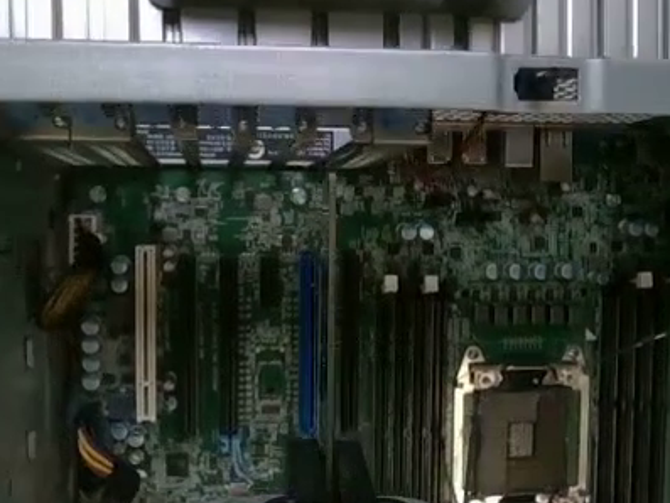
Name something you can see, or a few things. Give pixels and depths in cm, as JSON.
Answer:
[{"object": "socket", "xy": [520, 434], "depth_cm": 36.5}, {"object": "ram", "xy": [331, 333], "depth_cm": 34.3}]

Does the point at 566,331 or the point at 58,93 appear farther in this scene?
the point at 566,331

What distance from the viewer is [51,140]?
0.715ft

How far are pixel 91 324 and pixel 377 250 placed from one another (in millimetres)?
148

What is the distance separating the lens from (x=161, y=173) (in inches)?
12.81

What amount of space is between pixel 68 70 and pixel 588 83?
0.15 meters

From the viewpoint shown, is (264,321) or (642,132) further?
(642,132)

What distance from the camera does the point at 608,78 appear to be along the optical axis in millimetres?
205

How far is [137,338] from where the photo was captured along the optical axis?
31.2 cm

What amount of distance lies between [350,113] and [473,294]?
0.541 feet

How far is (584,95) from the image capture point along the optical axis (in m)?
0.20

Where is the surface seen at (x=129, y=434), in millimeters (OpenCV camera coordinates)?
(-102, 91, 321)

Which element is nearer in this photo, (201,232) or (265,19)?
(201,232)

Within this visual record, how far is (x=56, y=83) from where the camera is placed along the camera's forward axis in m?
0.17

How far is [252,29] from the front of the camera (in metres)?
0.35

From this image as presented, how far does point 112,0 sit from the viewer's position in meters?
0.34

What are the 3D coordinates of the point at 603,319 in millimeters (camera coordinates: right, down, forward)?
(144, 37, 372)

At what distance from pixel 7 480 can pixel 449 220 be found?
239 millimetres
